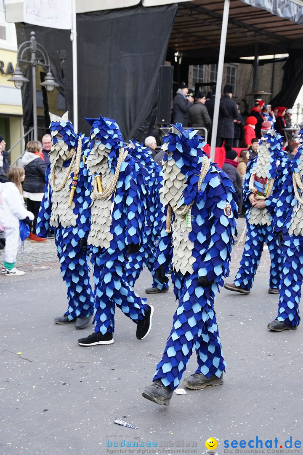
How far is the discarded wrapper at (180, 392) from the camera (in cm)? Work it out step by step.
Edge pixels: (174, 391), (186, 391)
True span: about 8.9 cm
Span in the image = 186 - 174 = 12 px
Focal length: about 530 px
Depth = focal length * true span / span in the image = 530 * 8.9 / 12 = 393.1 cm
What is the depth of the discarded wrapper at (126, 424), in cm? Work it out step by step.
Edge pixels: (114, 420), (137, 428)
True span: about 15.7 cm
Span in the image = sqrt((137 - 114)^2 + (428 - 420)^2) = 24 px
Depth = focal length * true span / span in the image = 530 * 15.7 / 24 = 346.7 cm
